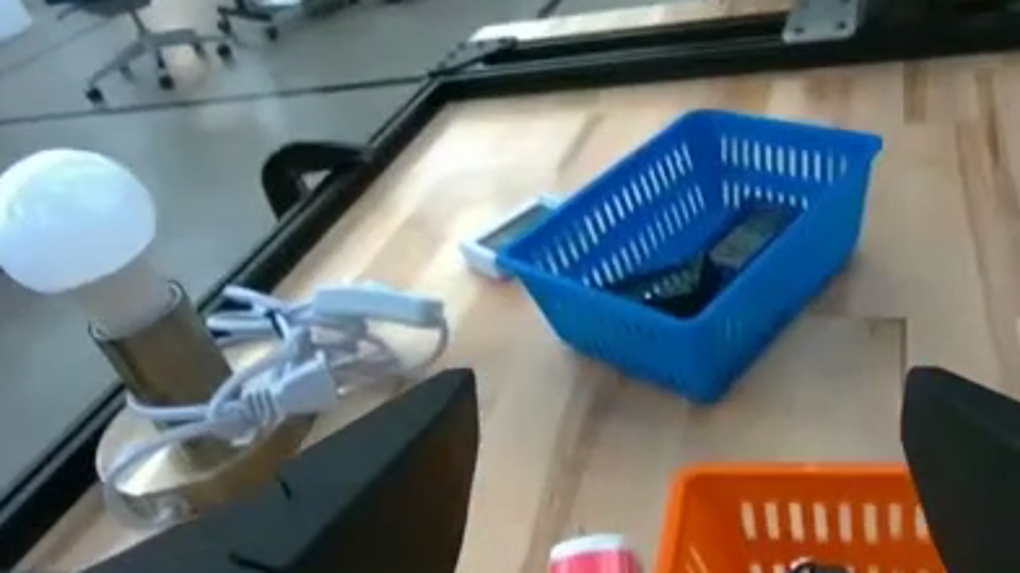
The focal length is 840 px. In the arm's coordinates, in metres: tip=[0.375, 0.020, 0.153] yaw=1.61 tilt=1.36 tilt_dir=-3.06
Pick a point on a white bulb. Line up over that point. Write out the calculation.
White bulb: at (68, 221)
Spot straight below the gripper: below the picture
Gap right in the picture ~ -0.231 m
Gap up in the picture ~ 0.189 m
Picture right, in the arm's axes = (cos(yaw), sin(yaw)) = (cos(1.61), sin(1.61)) = (-0.039, 0.999)
Picture up, in the arm's axes = (-sin(yaw), cos(yaw)) = (-0.999, -0.039)
Move = gap right * picture right + gap up * picture up = -0.231 * (-0.039, 0.999) + 0.189 * (-0.999, -0.039) = (-0.180, -0.238) m
Goal = tip + move = (0.375, 0.020) + (-0.180, -0.238) = (0.195, -0.218) m
Length of the move = sqrt((-0.180)**2 + (-0.238)**2) = 0.298 m
Lined up before the move (within 0.02 m)? 0.298 >= 0.02, so no
